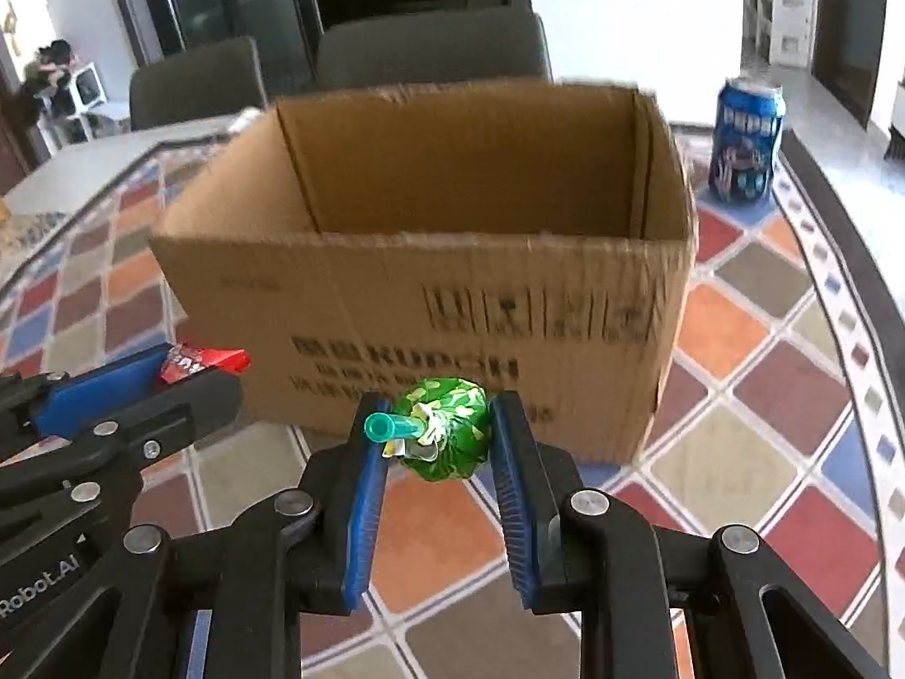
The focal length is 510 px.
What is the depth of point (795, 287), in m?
0.31
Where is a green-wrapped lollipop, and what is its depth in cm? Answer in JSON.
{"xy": [438, 429], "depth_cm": 10.4}
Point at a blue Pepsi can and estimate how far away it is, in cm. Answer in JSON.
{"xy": [750, 109], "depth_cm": 34.3}
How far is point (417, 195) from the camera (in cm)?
33.0
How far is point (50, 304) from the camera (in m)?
0.45
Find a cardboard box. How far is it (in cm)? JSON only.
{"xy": [420, 254], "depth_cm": 16.9}
